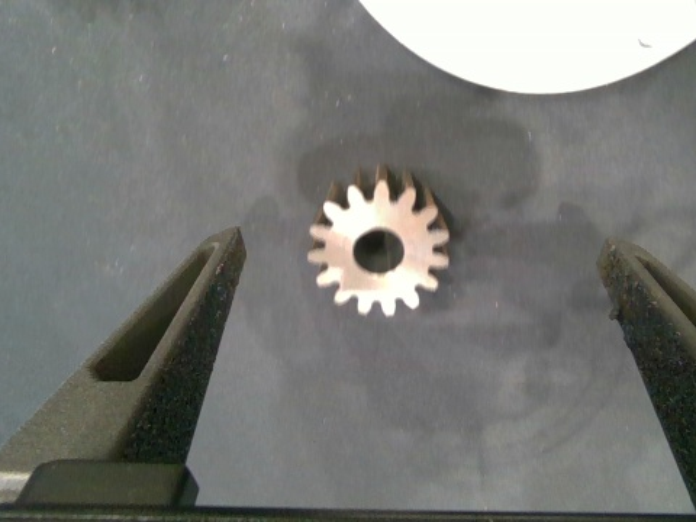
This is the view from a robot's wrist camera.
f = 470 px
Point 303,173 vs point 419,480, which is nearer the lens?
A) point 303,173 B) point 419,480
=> A
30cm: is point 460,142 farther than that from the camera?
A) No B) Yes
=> A
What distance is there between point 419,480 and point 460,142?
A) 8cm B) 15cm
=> B
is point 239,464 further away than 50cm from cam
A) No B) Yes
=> A
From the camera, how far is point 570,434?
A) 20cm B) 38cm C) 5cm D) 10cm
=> A
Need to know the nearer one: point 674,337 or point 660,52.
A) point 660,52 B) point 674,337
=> B
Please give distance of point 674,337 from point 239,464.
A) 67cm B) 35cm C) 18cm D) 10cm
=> C
